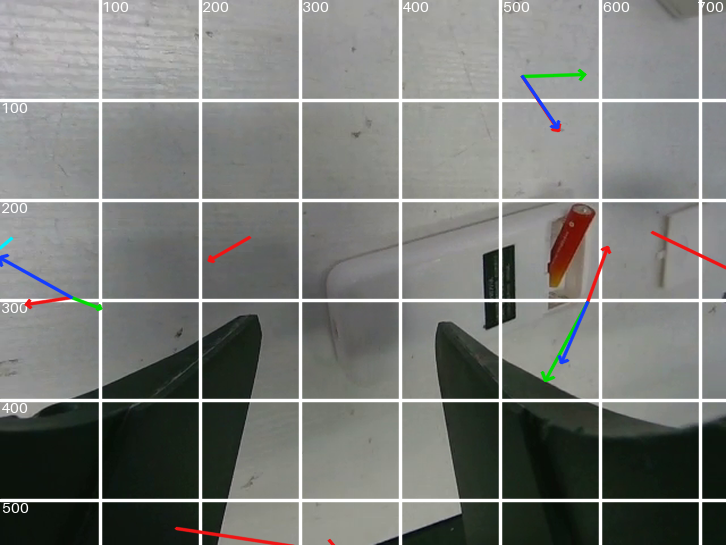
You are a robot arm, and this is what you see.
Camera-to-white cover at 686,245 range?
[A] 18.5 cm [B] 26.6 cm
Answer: B
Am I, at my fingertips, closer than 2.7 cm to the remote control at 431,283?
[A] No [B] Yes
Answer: A
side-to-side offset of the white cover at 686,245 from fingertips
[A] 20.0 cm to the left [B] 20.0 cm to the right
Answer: B
